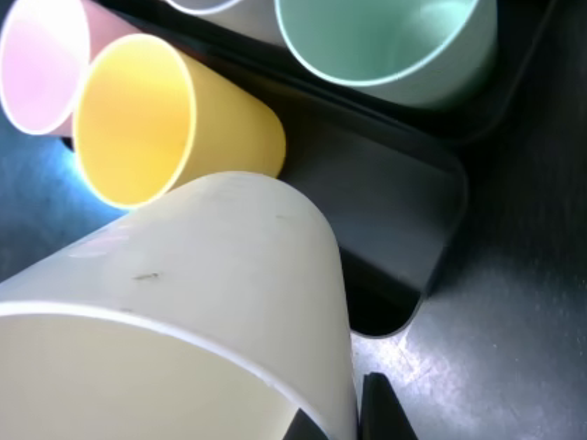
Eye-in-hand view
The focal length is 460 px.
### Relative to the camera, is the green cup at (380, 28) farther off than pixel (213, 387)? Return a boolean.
true

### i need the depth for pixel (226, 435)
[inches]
4.5 inches

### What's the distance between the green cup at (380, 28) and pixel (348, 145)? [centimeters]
5.9 centimeters

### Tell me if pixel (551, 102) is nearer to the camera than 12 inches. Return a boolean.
true

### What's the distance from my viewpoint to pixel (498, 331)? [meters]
0.203 meters

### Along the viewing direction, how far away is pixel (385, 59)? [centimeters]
21.9 centimeters

